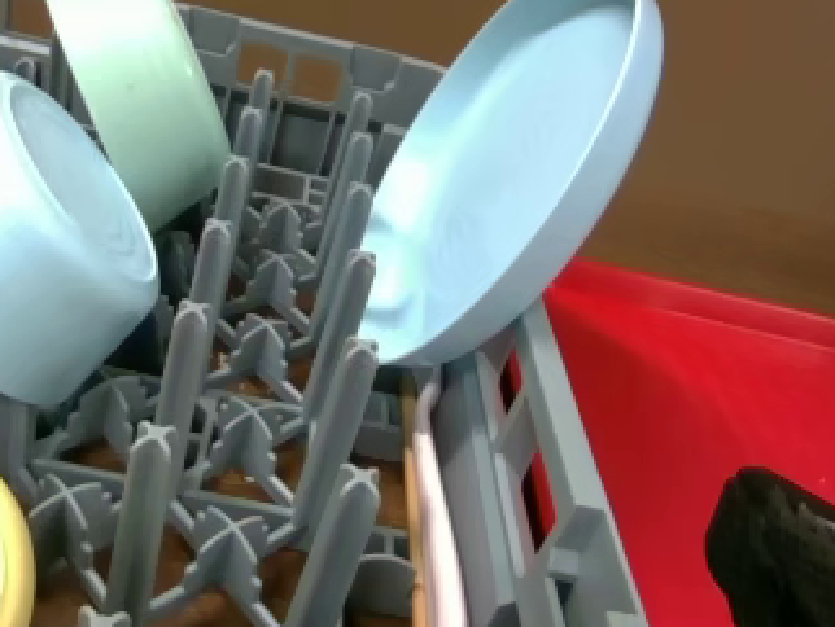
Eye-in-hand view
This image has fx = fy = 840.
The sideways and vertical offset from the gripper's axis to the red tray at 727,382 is 220 millimeters to the right and 200 millimeters down.
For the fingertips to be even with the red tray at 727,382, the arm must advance 288 millimeters.
